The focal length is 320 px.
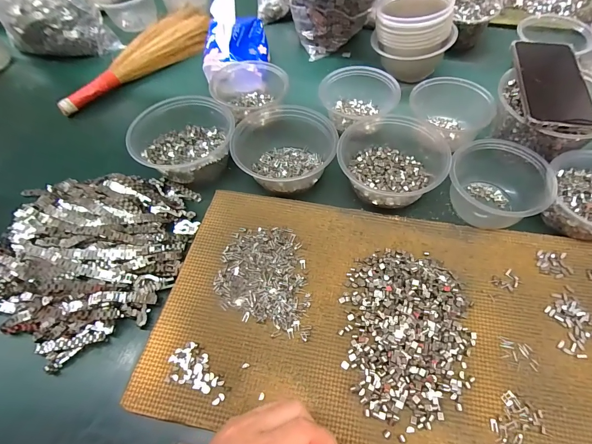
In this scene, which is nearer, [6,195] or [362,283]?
[362,283]

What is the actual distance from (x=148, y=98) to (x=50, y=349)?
0.457 m

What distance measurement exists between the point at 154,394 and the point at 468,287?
33.8cm

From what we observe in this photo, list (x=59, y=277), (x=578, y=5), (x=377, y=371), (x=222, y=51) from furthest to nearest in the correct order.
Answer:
1. (x=578, y=5)
2. (x=222, y=51)
3. (x=59, y=277)
4. (x=377, y=371)

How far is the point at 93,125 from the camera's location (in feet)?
1.905

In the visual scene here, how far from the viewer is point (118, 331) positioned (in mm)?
359

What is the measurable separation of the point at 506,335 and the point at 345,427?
0.186 meters

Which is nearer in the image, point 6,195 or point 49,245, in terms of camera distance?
point 49,245

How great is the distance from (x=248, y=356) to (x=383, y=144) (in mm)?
327

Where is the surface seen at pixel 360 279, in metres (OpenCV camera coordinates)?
(0.073, 0.065, 0.356)

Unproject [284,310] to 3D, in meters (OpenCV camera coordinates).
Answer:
(-0.011, 0.095, 0.343)

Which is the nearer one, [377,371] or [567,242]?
[377,371]

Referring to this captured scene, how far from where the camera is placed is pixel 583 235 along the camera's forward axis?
1.144 ft

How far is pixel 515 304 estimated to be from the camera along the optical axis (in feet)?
1.074

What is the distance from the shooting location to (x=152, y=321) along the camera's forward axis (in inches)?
14.13

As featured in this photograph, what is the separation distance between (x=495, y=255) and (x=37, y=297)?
50.0 centimetres

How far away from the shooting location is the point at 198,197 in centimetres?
45.1

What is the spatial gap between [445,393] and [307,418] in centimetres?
13.7

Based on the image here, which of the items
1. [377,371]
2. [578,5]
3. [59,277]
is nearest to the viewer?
[377,371]

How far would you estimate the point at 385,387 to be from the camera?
0.959 ft

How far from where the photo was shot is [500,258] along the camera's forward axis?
14.10 inches

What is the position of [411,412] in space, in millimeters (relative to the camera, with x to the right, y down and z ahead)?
(106, 173, 281)

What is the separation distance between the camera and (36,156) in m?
0.613
